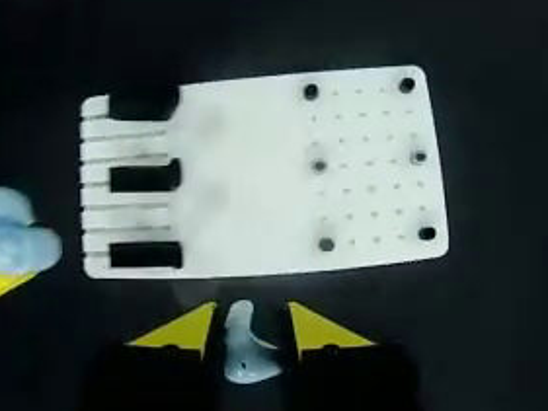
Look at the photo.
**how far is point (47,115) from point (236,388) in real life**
Measured point to point, point (236,388) and point (47,115) are 0.296 m apart.

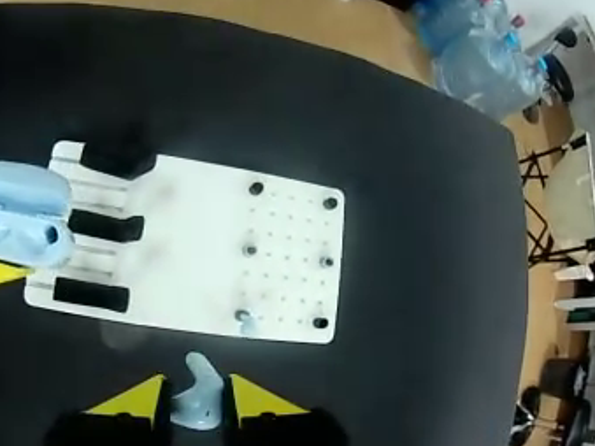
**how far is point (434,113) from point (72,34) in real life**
Measured point to point, point (72,34) and point (434,113) are 0.475 m apart.

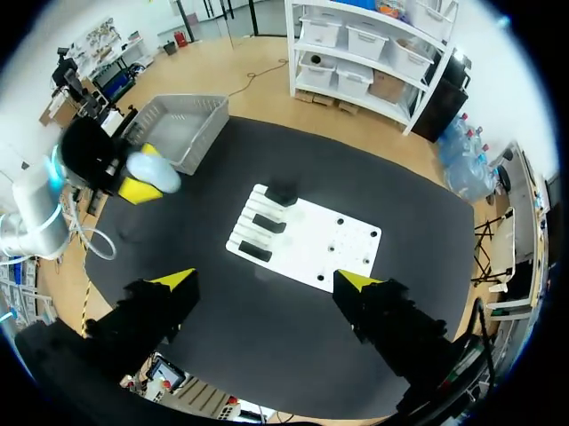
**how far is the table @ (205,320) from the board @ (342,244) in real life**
Measured point to point, the board @ (342,244) and the table @ (205,320) are 0.325 m apart.

